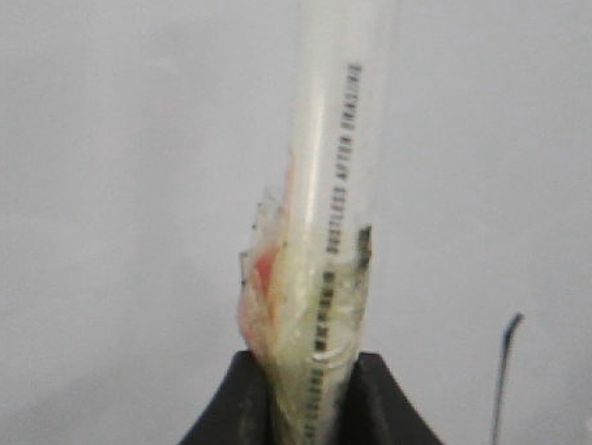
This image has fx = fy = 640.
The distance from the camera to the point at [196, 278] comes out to 0.165 meters.
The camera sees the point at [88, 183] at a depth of 0.136 meters.
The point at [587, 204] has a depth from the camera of 0.253 meters.
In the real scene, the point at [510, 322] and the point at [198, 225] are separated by 0.155 meters, point to point.
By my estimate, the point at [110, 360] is 0.162 meters from the camera.
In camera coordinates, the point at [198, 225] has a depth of 0.159 meters.
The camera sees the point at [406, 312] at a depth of 0.218 meters.
